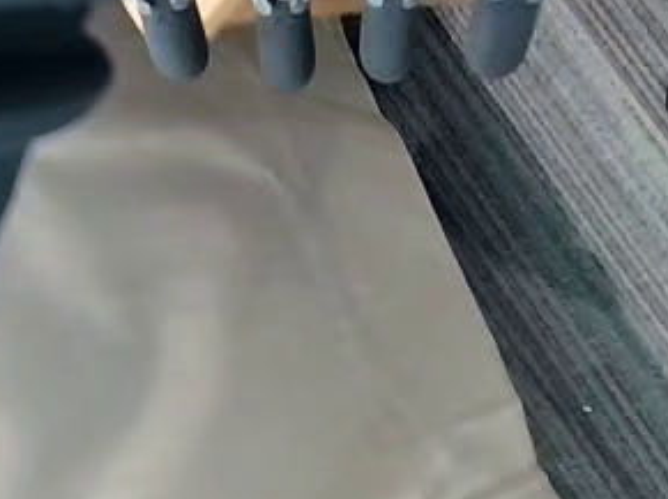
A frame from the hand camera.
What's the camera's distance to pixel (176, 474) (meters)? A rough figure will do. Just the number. 0.38
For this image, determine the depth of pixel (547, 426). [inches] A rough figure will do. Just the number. 30
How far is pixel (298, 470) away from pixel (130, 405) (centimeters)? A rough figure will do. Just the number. 11
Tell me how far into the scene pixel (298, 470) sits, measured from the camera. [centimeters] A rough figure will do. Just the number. 43
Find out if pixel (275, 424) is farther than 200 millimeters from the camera yes
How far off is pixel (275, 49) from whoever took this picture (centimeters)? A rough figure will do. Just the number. 17
